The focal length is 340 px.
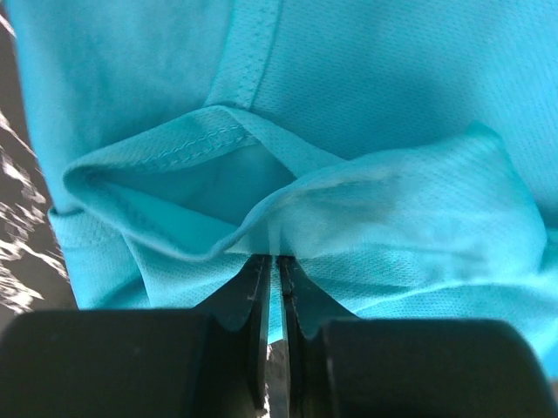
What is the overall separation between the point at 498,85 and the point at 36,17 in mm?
142

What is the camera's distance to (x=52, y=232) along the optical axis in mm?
156

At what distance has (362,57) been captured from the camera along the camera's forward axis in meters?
0.102

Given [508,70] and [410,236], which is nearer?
[508,70]

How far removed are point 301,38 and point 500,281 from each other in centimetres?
11.6

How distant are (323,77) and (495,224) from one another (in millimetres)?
78

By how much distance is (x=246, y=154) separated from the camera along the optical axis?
120mm

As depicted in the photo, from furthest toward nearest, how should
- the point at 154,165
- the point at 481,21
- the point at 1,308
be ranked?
the point at 1,308
the point at 154,165
the point at 481,21

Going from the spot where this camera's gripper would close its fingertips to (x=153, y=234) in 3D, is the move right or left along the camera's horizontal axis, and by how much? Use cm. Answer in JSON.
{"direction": "left", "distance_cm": 4.5}

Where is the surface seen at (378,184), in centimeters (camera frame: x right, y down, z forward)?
(3.4, -1.0, 11.6)

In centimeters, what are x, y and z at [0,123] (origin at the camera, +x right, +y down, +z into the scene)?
(-10.5, -3.3, 12.6)

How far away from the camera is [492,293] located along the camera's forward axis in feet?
0.450

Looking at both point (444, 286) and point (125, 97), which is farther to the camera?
point (444, 286)

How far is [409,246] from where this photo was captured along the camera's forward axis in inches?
4.95

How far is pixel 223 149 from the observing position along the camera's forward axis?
11.7 centimetres

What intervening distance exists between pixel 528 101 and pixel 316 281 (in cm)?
8.8

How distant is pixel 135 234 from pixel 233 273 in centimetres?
4.2

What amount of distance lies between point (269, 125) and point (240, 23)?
1.23 inches

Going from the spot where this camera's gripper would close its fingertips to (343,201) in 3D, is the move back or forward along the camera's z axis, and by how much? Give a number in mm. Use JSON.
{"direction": "back", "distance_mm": 28}

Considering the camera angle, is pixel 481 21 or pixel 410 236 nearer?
pixel 481 21

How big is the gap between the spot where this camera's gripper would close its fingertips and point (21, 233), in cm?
12.1

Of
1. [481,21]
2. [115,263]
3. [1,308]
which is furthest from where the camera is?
[1,308]

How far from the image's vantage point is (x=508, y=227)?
0.118 metres

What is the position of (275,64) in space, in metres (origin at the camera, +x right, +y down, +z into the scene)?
(-0.001, -0.046, 0.104)

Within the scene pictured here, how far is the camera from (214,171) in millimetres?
124

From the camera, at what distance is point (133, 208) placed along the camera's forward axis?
0.124 meters

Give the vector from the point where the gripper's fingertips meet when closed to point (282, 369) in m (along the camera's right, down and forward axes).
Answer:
(0.003, 0.076, 0.056)
